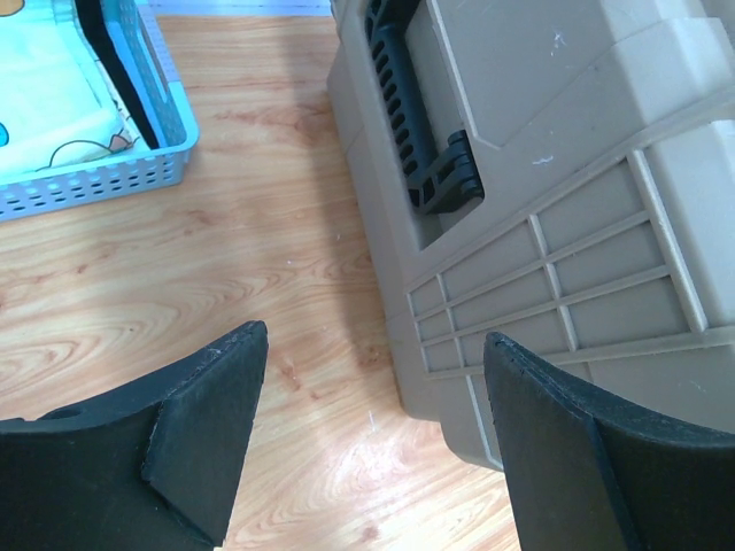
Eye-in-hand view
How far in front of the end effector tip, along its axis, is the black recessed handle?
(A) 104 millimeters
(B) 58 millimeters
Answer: A
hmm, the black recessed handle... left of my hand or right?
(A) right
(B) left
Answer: A
